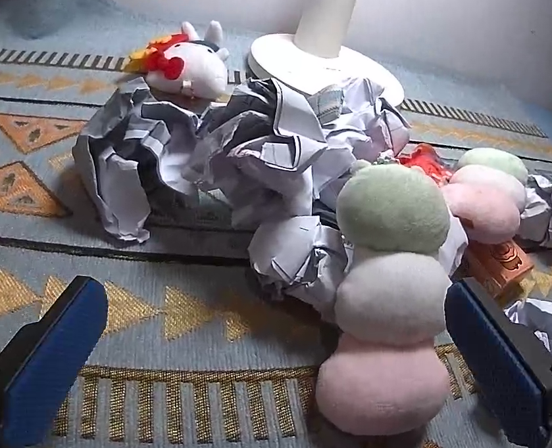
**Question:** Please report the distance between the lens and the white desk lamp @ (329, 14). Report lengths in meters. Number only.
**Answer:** 0.351

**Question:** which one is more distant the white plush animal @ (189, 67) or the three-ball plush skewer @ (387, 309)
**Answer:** white plush animal

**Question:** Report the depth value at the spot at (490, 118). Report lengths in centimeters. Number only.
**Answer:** 44.0

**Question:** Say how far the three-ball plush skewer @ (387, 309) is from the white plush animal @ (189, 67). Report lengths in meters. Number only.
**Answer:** 0.211

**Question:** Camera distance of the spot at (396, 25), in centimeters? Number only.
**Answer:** 44.0

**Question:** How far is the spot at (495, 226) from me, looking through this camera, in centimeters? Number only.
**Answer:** 19.6

